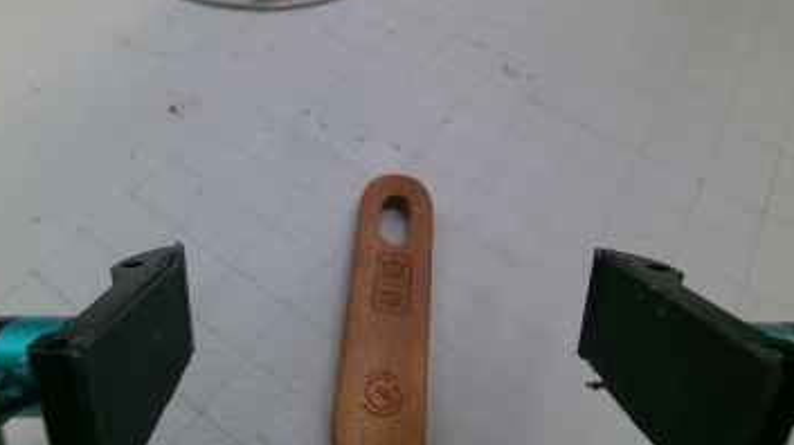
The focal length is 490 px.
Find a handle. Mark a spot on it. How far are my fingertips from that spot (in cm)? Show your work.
Where the fingertips would meet: at (382, 277), depth ≈ 11.2 cm
Handle: at (383, 360), depth ≈ 13.4 cm
Ahead = object depth - fingertip depth = 13.4 - 11.2 = 2.2 cm
Right of the fingertips ≈ 0.3 cm
Down from the fingertips ≈ 2.4 cm
Distance = sqrt(ahead^2 + right^2 + down^2) = sqrt(2.2^2 + 0.3^2 + 2.4^2) = 3.3 cm
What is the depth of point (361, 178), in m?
0.179
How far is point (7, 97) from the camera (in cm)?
19.0
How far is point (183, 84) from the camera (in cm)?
20.0
